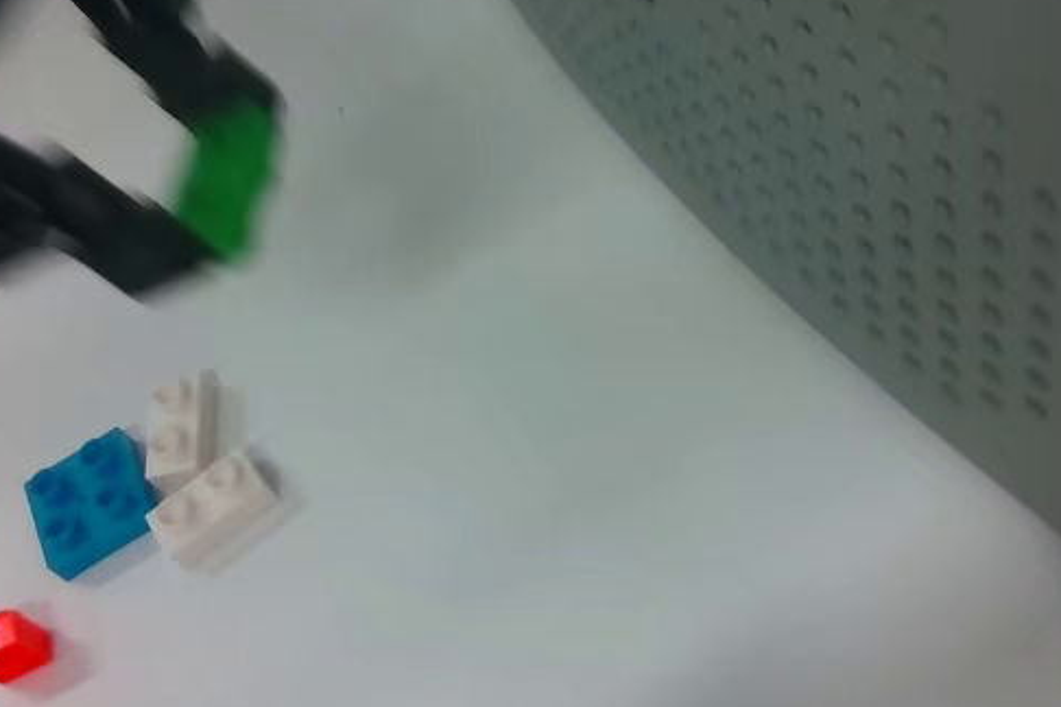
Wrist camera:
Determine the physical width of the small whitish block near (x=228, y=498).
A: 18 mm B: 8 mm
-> A: 18 mm
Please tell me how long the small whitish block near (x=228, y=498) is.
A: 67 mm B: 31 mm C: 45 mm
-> B: 31 mm
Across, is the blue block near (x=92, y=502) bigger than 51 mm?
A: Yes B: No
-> B: No
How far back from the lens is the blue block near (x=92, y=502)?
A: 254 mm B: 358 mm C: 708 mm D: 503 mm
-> B: 358 mm
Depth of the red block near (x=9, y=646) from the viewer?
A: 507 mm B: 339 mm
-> B: 339 mm
